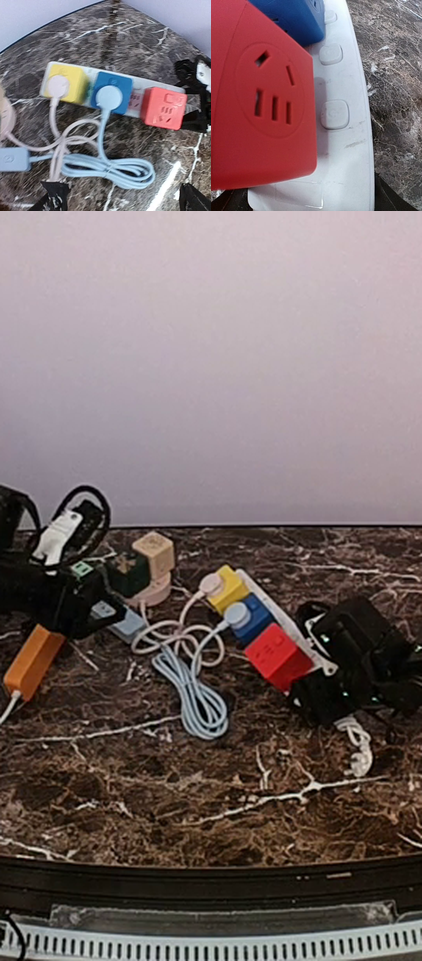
Operator: Relative to my gripper, is the yellow cube seen at (x=68, y=82) on the left or the right?
Robot: left
Operator: Must the end effector translate rightward to align with the grey-blue inline block seen at (x=3, y=158)? Reply YES or NO.
Robot: NO.
Operator: How far from the tips of my gripper is the light blue round plug seen at (x=109, y=97) in cm? Digits only.
Robot: 15.5
Operator: how much to move the arm left or right and up or down so it lines up with the white round plug seen at (x=57, y=84)
Measure in cm. Digits only. Count right and down as positive.
Robot: (-10.5, -3.1)
